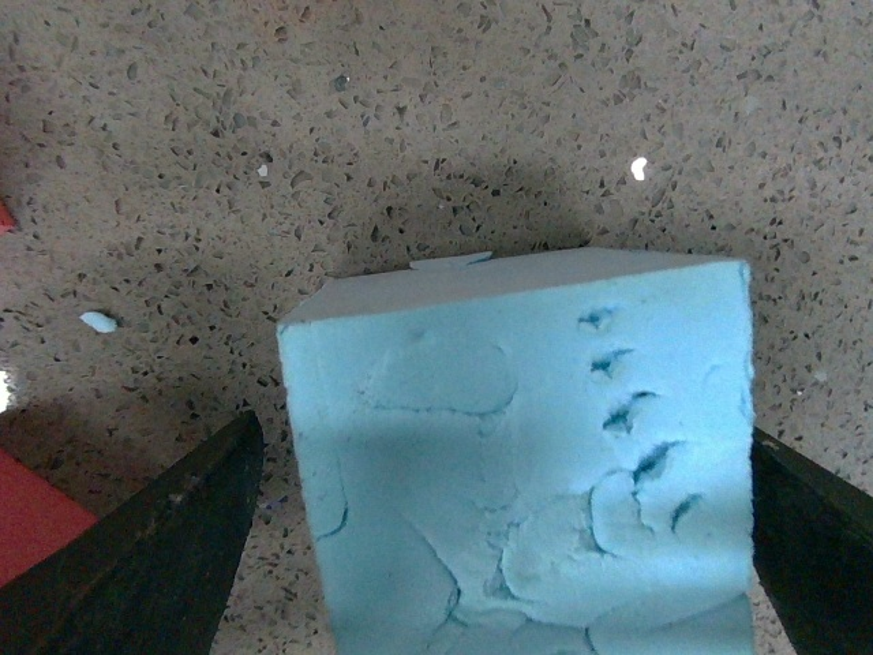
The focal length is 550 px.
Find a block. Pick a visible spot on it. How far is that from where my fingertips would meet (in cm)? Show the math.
Where the fingertips would meet: pixel (490, 434), depth: about 10.2 cm
Block: pixel (523, 429), depth: about 7.0 cm
Ahead = object depth - fingertip depth = 7.0 - 10.2 = -3.2 cm
Right of the fingertips: about 0.1 cm
Down from the fingertips: about -0.6 cm
Straight-line distance = sqrt(ahead^2 + right^2 + down^2) = sqrt((-3.2)^2 + 0.1^2 + (-0.6)^2) = 3.3 cm
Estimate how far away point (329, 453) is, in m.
0.07
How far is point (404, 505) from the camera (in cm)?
7.0
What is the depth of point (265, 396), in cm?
12.5
